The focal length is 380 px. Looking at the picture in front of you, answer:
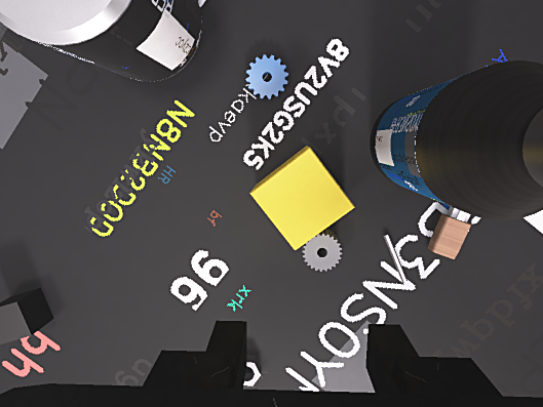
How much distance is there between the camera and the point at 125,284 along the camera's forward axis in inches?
11.25

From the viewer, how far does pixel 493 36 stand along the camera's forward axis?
0.246m

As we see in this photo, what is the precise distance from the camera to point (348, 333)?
284 millimetres

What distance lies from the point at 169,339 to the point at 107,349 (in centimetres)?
5.1

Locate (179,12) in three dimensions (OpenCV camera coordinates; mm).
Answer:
(-49, -101, 201)

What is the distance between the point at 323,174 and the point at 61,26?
0.474 feet

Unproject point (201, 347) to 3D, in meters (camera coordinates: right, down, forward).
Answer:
(-0.054, 0.110, 0.291)

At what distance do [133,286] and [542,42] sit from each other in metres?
0.324

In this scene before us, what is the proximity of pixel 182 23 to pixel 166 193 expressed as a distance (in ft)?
0.376

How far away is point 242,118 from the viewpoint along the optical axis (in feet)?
0.858

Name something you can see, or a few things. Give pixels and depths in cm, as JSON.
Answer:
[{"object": "nut", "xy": [256, 371], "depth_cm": 28.1}, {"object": "plug", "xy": [450, 233], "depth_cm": 25.6}, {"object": "cube", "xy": [301, 198], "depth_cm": 22.4}, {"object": "gear", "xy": [322, 254], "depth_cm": 25.8}, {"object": "bottle", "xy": [492, 140], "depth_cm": 12.9}, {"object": "can", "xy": [98, 10], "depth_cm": 14.9}]

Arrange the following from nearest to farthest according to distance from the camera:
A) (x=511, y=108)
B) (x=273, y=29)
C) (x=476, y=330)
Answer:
(x=511, y=108), (x=273, y=29), (x=476, y=330)

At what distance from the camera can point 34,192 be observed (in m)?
0.277

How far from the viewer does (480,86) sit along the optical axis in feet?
0.460

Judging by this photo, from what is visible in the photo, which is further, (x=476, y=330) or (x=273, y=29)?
(x=476, y=330)

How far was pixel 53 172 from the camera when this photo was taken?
0.898ft

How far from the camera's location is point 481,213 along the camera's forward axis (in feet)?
0.501

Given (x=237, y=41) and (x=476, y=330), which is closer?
(x=237, y=41)
